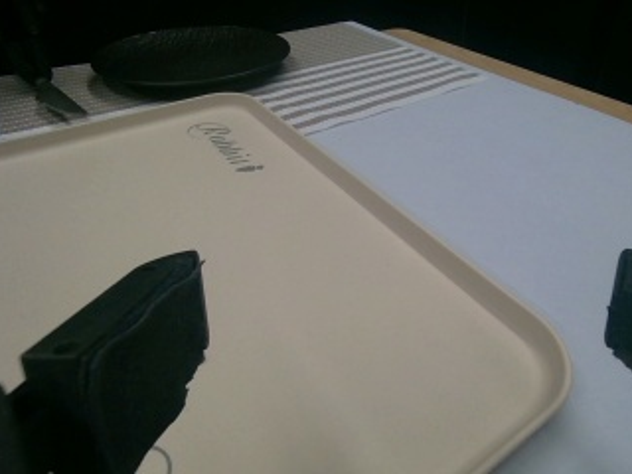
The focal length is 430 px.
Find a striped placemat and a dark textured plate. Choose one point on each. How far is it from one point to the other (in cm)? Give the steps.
Striped placemat: at (350, 74), depth ≈ 48.8 cm
Dark textured plate: at (206, 56), depth ≈ 50.8 cm
Gap across the image ≈ 17.5 cm
Depth gap = 50.8 - 48.8 = 2.0 cm
Total distance = √(gap across the image² + depth gap²) = √(17.5² + 2.0²) = 17.6 cm
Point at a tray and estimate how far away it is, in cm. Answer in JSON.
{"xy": [384, 370], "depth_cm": 19.2}
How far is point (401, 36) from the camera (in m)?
0.621
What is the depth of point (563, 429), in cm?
17.5
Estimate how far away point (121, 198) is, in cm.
29.1
